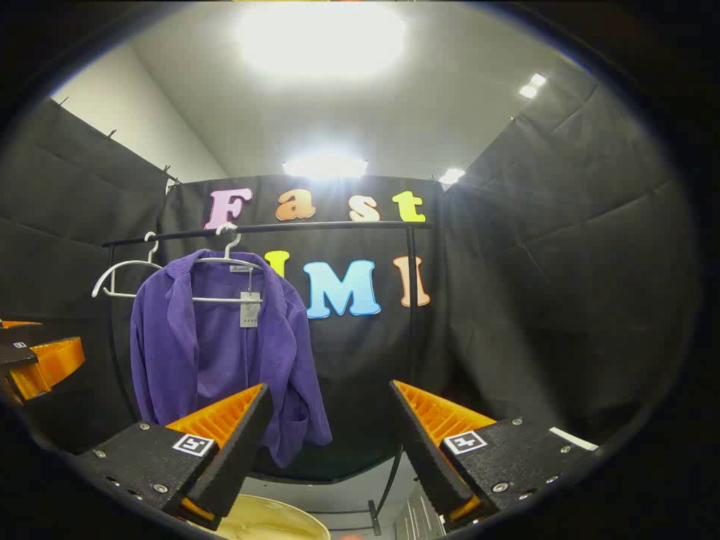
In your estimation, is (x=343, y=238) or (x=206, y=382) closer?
(x=206, y=382)

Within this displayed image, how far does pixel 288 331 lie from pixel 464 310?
0.872 metres

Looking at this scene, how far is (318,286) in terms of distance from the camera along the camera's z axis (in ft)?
3.751

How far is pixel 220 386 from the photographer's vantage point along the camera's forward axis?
0.424 metres

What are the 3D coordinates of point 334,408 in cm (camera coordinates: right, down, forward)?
(-9.6, 72.9, 94.5)

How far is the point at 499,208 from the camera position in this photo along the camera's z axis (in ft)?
3.032

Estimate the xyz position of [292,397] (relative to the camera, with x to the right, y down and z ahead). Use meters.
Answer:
(-0.174, 0.392, 0.549)

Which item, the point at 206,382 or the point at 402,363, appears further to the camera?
the point at 402,363

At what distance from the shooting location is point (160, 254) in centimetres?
100.2

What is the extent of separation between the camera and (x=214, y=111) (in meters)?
1.654

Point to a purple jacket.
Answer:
(208, 352)

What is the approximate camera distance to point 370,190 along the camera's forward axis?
1.436 m

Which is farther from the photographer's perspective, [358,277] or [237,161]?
[237,161]

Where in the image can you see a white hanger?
(231,251)

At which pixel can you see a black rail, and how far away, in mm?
(269, 228), 499 mm

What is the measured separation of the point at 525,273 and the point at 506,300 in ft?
0.528

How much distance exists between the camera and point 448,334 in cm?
108.5

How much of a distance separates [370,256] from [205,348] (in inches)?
37.35

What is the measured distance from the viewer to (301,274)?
1.154 meters

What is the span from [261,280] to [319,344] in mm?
621
